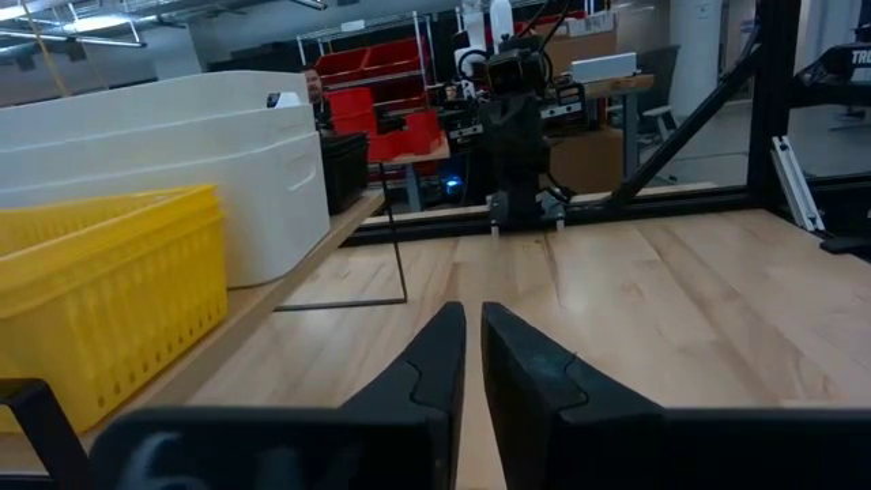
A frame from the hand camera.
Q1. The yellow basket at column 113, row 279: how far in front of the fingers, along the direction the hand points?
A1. ~2.3 inches

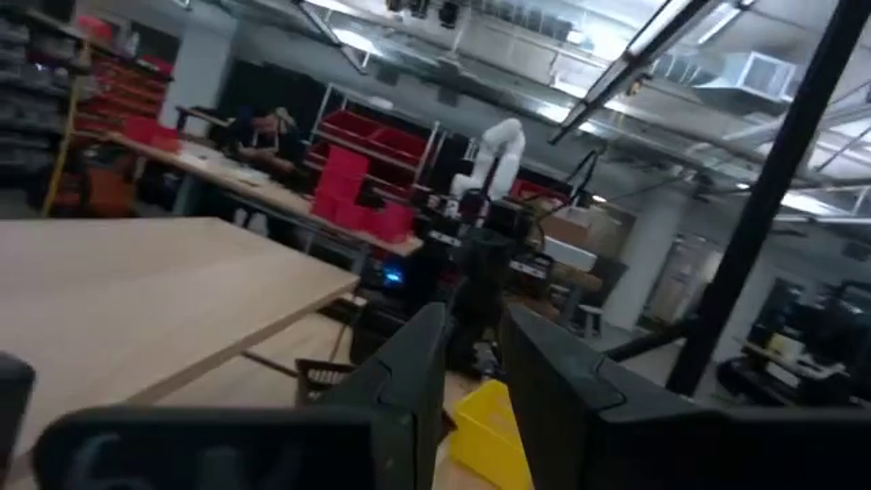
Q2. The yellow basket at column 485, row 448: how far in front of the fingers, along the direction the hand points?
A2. ~11.2 inches

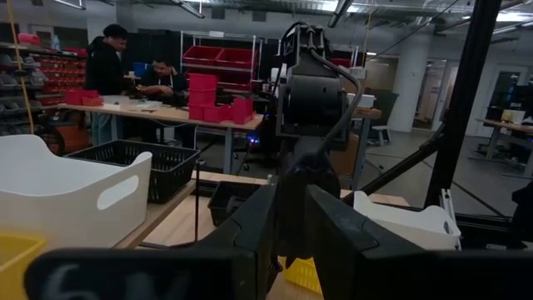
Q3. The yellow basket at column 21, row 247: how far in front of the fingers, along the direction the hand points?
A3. ~2.4 inches

